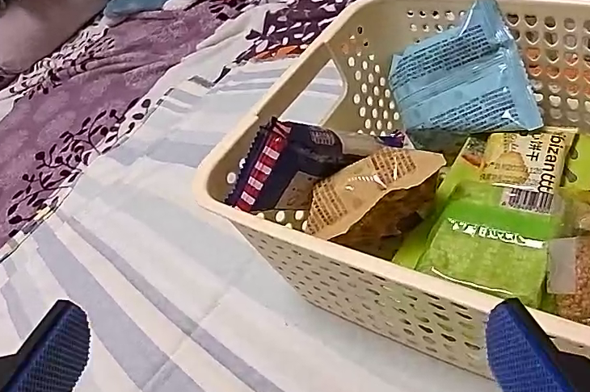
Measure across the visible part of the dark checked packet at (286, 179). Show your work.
Physical size ≈ 4.6 cm
Edge pixels: (274, 210), (309, 125)
Size in pixels = √((309 - 274)² + (210 - 125)²) = 92 px
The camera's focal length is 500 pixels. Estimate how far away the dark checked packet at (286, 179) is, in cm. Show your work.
Depth = focal length × physical size / size in pixels = 500 × 4.6 / 92 = 25.0 cm
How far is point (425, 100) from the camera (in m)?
0.293
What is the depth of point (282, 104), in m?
0.281
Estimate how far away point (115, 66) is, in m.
0.950
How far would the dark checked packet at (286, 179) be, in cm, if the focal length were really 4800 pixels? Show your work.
Depth = focal length × physical size / size in pixels = 4800 × 4.6 / 92 = 240.0 cm
